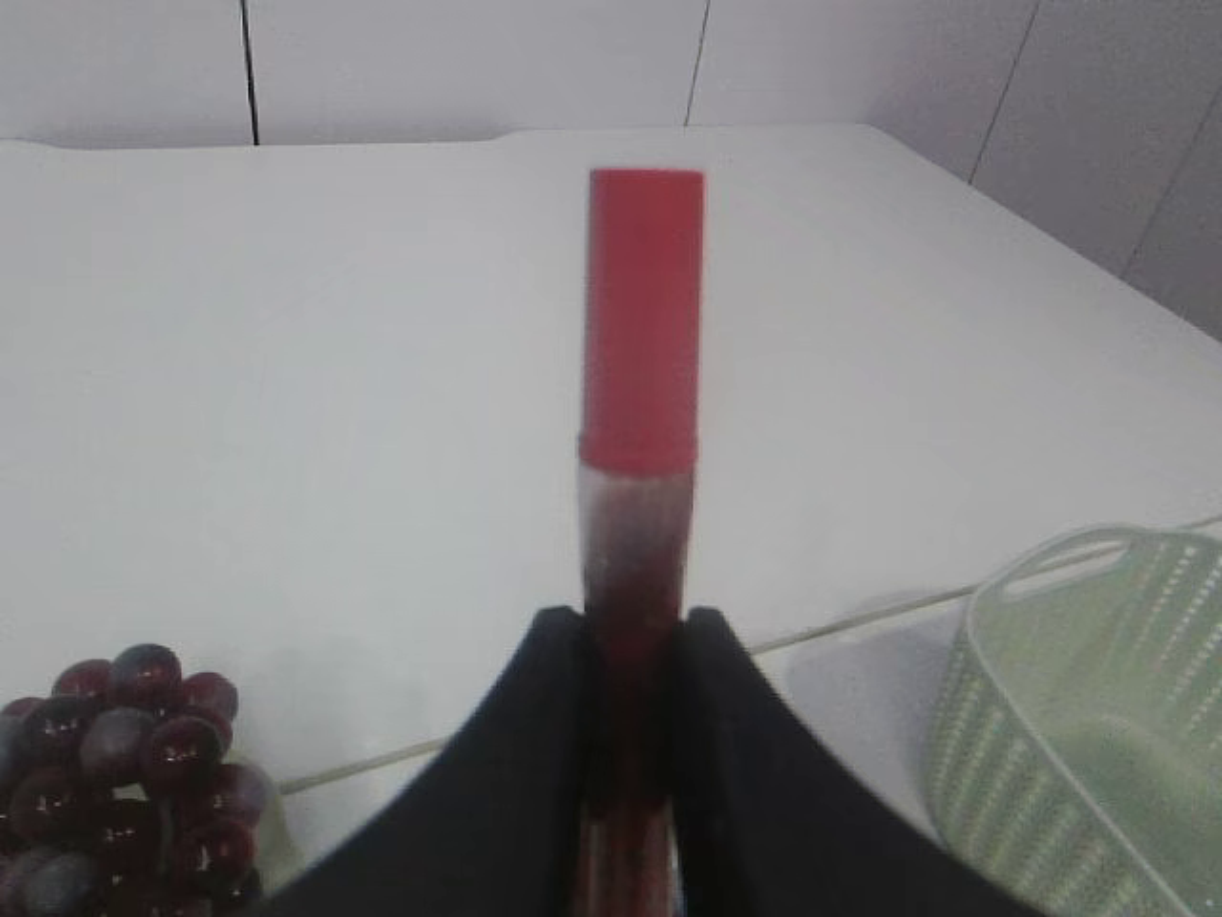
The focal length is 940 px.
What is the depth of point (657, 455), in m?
0.10
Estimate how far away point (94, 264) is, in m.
0.58
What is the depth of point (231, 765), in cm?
23.7
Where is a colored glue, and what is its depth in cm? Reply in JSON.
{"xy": [640, 384], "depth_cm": 9.6}
